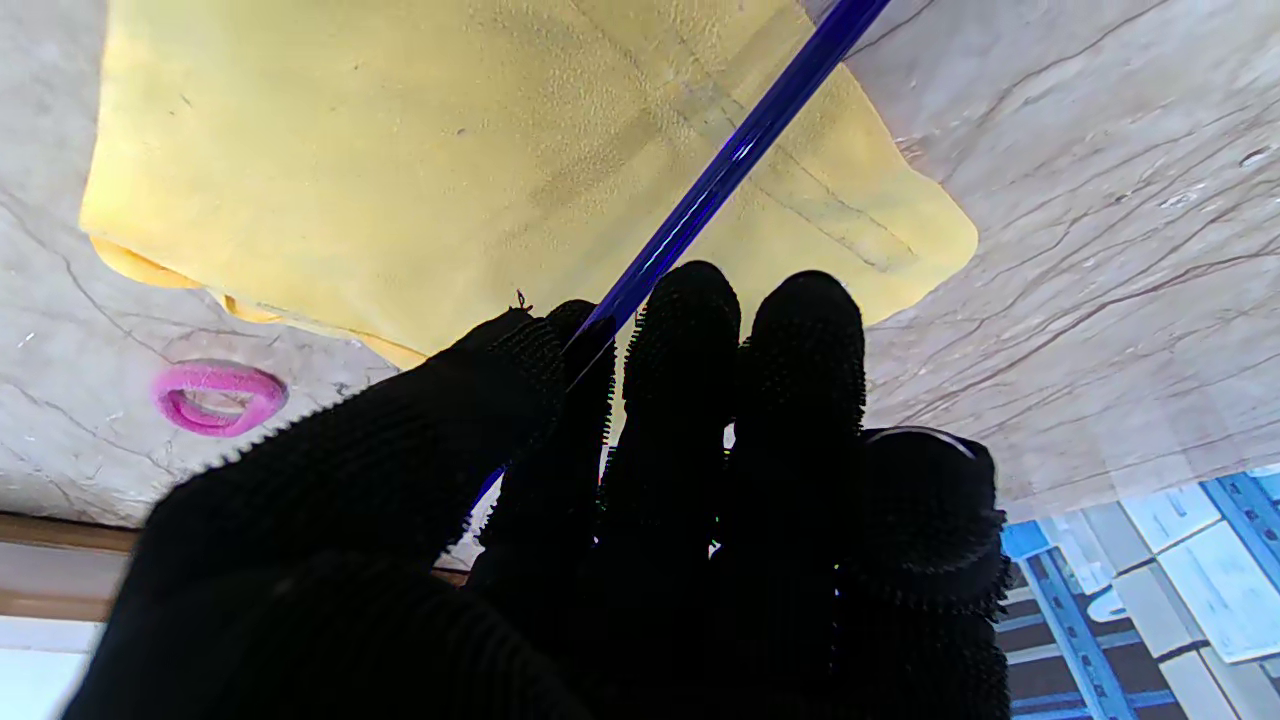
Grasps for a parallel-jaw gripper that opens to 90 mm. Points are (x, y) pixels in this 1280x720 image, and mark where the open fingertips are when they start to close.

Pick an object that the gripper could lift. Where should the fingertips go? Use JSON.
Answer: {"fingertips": [[168, 323], [267, 445]]}

